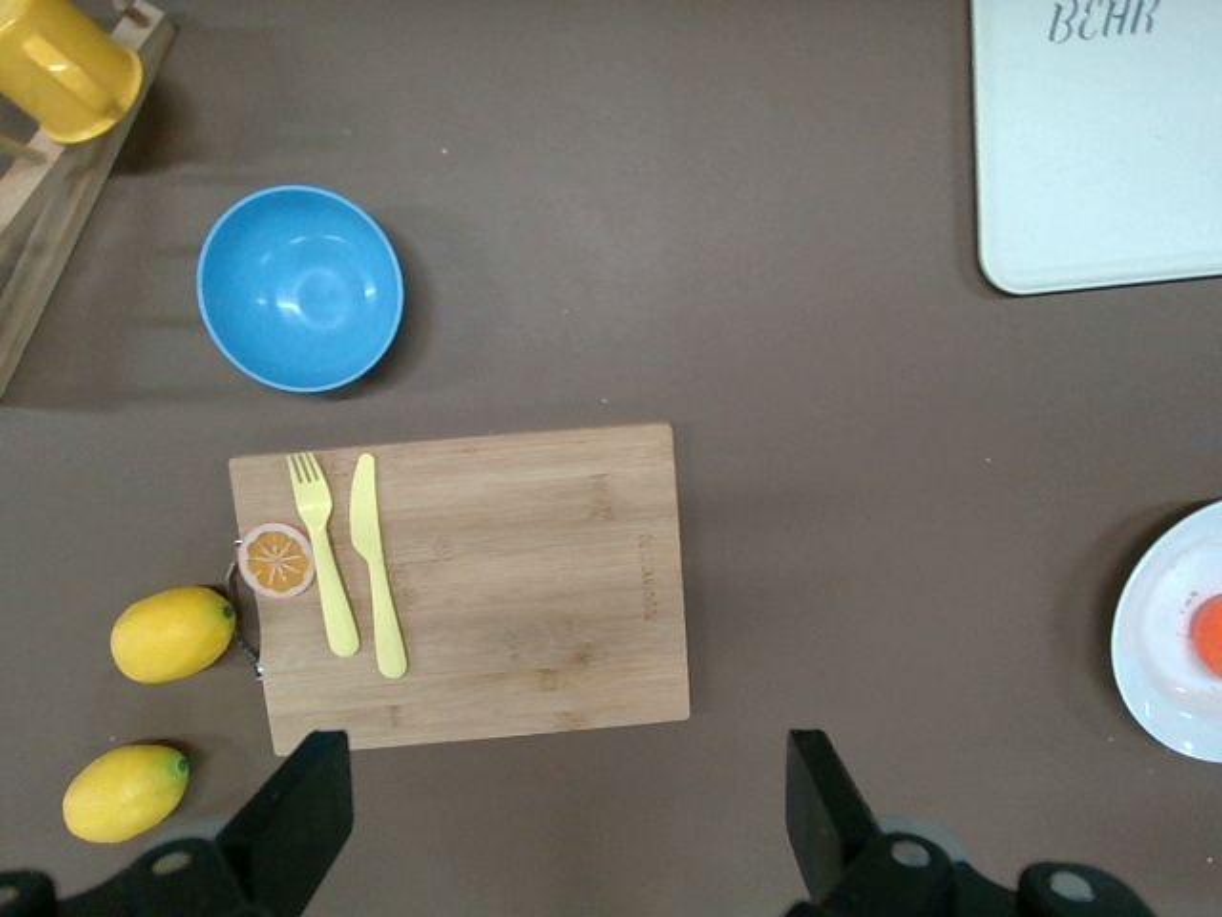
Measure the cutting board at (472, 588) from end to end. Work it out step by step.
True span ≈ 32.3 cm
Edge pixels: (256, 607), (680, 571)
Apparent span = √((680 - 256)² + (607 - 571)²) = 426 px
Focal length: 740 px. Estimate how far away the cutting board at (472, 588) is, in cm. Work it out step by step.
Distance from the camera = focal length × true span / apparent span = 740 × 32.3 / 426 = 56.1 cm
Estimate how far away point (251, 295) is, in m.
0.51
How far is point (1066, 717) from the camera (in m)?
0.62
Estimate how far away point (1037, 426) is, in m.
0.58
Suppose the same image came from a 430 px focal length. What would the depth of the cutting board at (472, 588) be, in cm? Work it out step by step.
Distance from the camera = focal length × true span / apparent span = 430 × 32.3 / 426 = 32.6 cm
